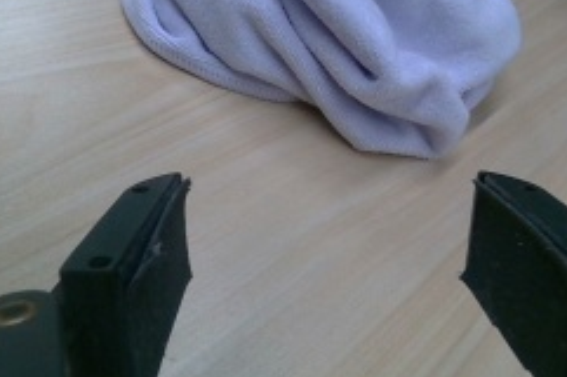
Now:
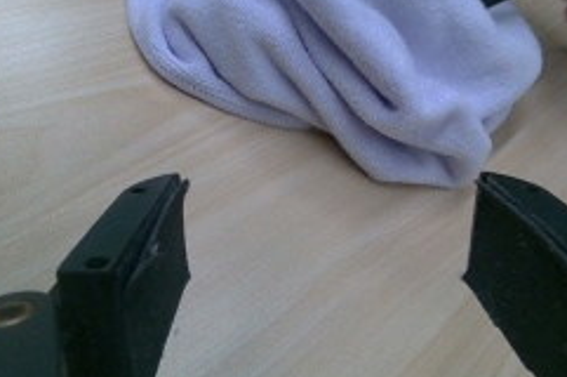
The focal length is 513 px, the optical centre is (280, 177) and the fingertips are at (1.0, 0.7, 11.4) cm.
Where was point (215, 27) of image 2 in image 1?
[203, 1]
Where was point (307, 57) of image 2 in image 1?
[291, 30]
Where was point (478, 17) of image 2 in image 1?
out of view
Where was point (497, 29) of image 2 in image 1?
[475, 4]
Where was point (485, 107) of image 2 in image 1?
[464, 82]
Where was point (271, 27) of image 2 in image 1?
[257, 0]
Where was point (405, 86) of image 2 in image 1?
[384, 56]
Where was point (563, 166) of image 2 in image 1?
[541, 142]
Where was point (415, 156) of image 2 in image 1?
[395, 126]
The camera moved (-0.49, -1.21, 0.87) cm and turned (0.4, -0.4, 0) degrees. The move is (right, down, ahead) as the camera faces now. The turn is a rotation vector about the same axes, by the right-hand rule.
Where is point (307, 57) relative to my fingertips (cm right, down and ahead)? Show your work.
Same point in image 1: (291, 30)
Lens distortion: small
Corrected for the turn = (291, 30) rotated by (-0.4, 0.4, 0) degrees = (295, 34)
Shift in y = 34 - 57 = -23 px
Pixels from centre = 34 - 177 = -143 px
Depth = (focal length · move down - pixels from centre · move ahead) / shift = (513 · (-1.21) - (-143) · 0.87) / (-23) = (-620.73 - (-124.41)) / (-23) = -496.32 / (-23) = 21.6 cm
Right of the camera = (x - centre x) · depth / focal length = (307 - 280) · 21.6 / 513 = 1.1 cm
Down from the camera = (y - centre y) · depth / focal length = (57 - 177) · 21.6 / 513 = -5.1 cm
From the fingertips = (right, down, depth) - fingertips = (1.1, -5.1, 21.6) - (1.0, 0.7, 11.4) = (0.1, -5.8, 10.2) cm
Would closing now pinch that exact spot? no
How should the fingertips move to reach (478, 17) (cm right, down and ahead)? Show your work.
Same point in image 1: out of view, so can't triangulate
Depth by eye ≈ 22.8 cm
Right of the camera = (x - centre x) · depth / focal length = (478 - 280) · 22.8 / 513 = 8.8 cm
Down from the camera = (y - centre y) · depth / focal length = (17 - 177) · 22.8 / 513 = -7.1 cm
From the fingertips = (right, down, depth) - fingertips = (8.8, -7.1, 22.8) - (1.0, 0.7, 11.4) = (7.8, -7.8, 11.4) cm
Would closing now pinch that exact spot? no
